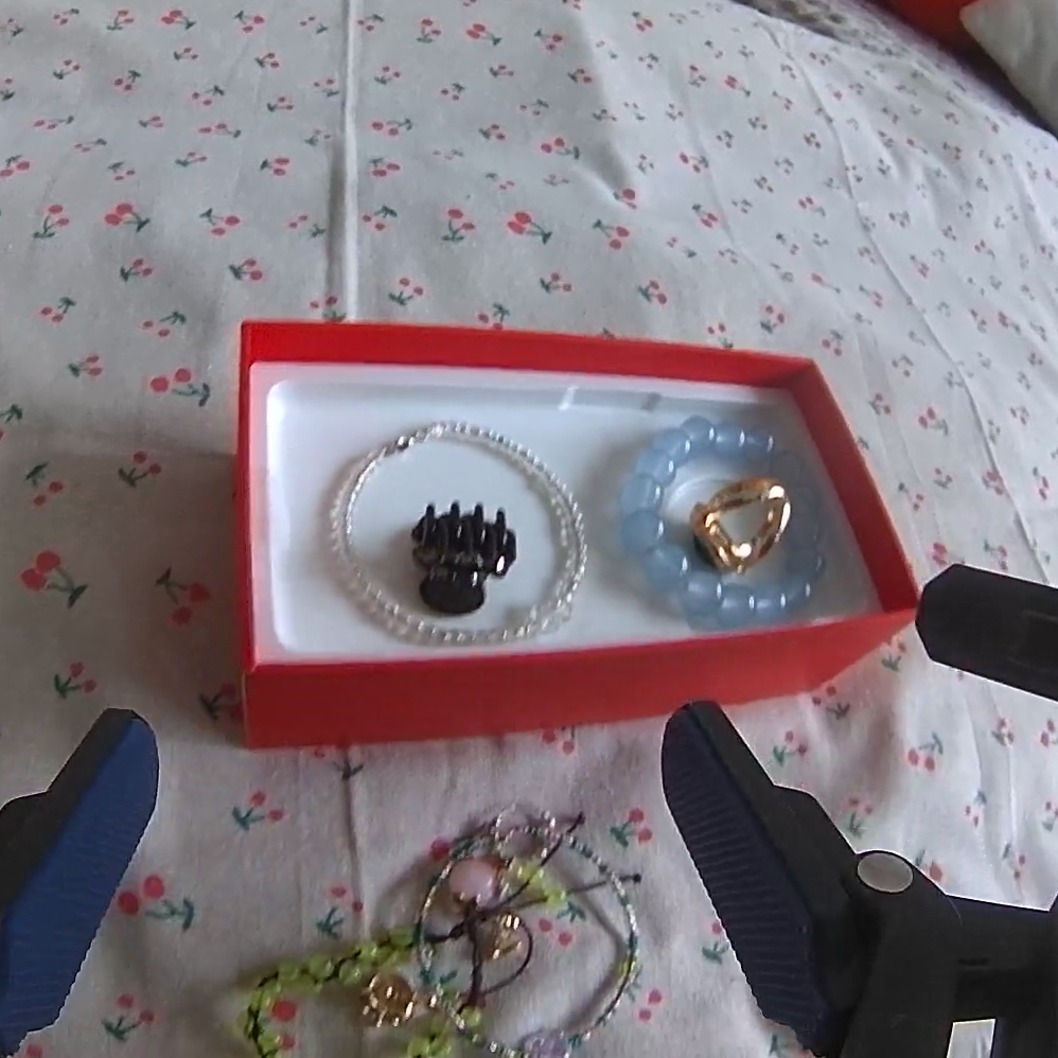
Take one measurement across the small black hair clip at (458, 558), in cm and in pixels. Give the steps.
Real size ≈ 2.3 cm
Opposite edges: (415, 561), (515, 556)
Size in the image = √((515 − 415)² + (561 − 556)²) = 100 px
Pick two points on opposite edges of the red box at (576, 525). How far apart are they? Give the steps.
Real size ≈ 10.5 cm
Opposite edges: (572, 336), (581, 723)
Size in the image = √((581 − 572)² + (723 − 336)²) = 387 px
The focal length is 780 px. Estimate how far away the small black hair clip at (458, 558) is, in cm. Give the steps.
Distance from the camera = focal length × real size / size in the image = 780 × 2.3 / 100 = 17.9 cm
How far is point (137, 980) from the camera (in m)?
0.150
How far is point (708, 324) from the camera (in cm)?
30.0
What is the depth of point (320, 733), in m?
0.180
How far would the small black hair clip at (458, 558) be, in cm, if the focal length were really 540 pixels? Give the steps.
Distance from the camera = focal length × real size / size in the image = 540 × 2.3 / 100 = 12.4 cm
